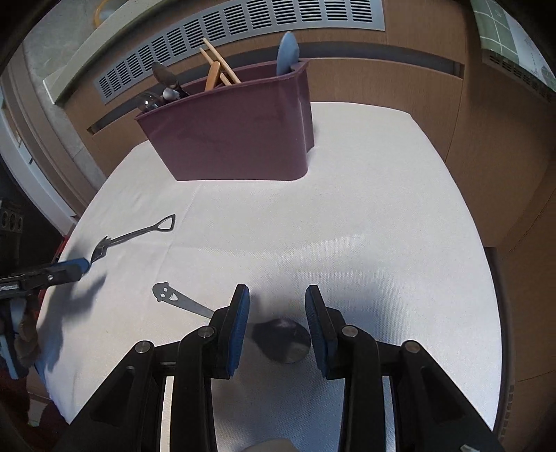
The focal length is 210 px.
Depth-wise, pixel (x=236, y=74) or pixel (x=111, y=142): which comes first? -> Pixel (x=236, y=74).
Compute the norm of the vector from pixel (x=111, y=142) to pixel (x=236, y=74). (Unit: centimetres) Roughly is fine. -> About 47cm.
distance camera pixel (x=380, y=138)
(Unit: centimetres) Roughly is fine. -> About 23cm.
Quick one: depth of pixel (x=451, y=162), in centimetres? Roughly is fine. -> About 32cm.
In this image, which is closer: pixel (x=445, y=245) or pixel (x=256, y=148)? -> Pixel (x=445, y=245).
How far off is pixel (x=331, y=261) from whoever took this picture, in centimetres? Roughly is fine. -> About 15cm.
